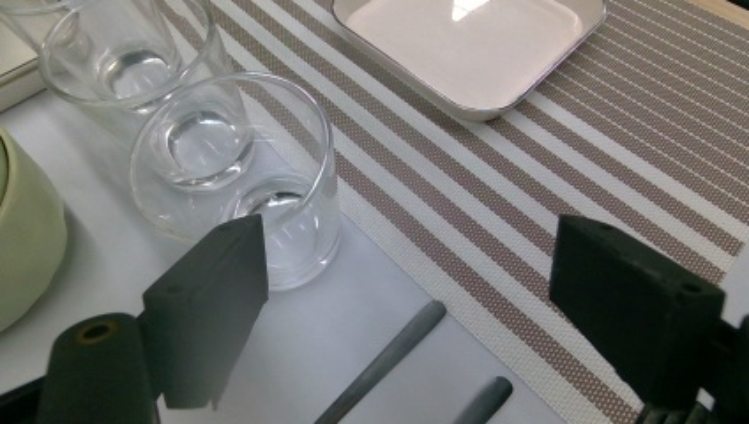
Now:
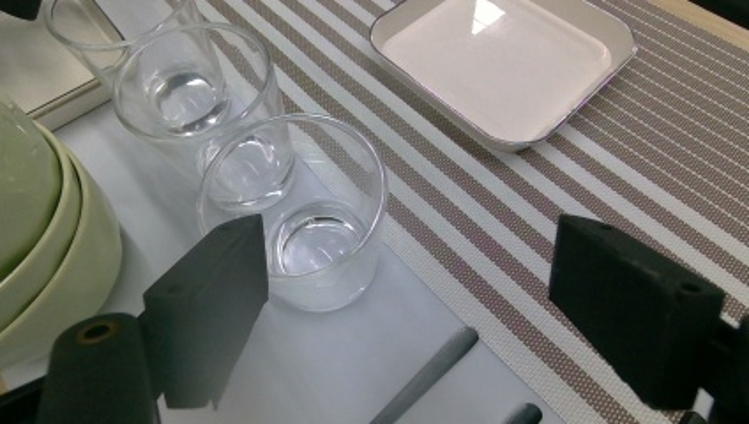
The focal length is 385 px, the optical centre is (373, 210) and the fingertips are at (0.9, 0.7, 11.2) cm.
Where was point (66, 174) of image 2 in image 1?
out of view
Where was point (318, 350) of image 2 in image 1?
[280, 329]
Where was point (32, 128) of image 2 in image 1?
out of view
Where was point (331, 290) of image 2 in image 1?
[294, 268]
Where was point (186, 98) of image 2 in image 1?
[140, 76]
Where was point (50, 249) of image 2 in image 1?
out of view
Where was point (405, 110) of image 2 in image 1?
[370, 83]
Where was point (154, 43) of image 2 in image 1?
[93, 6]
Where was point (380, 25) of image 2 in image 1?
out of view
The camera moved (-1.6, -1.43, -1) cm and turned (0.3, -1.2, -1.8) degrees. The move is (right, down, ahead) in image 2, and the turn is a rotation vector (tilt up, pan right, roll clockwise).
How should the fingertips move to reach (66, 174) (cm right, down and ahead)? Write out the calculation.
Match in image 1: out of view, so can't triangulate
Depth by eye ≈ 16.5 cm
Right of the camera ≈ -13.3 cm
Down from the camera ≈ -1.6 cm
Offset = (right, down, depth) − fingertips = (-13.3, -1.6, 16.5) − (0.9, 0.7, 11.2) = (-14.2, -2.3, 5.3) cm
If I closed now, would that point be between the fingertips? no
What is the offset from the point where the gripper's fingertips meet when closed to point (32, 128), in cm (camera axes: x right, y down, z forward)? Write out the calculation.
Match in image 1: out of view, so can't triangulate
Depth by eye ≈ 15.2 cm
Right of the camera ≈ -13.6 cm
Down from the camera ≈ -3.3 cm
Offset = (right, down, depth) − fingertips = (-13.6, -3.3, 15.2) − (0.9, 0.7, 11.2) = (-14.5, -4.0, 4.0) cm
If I closed now, would that point be between the fingertips? no
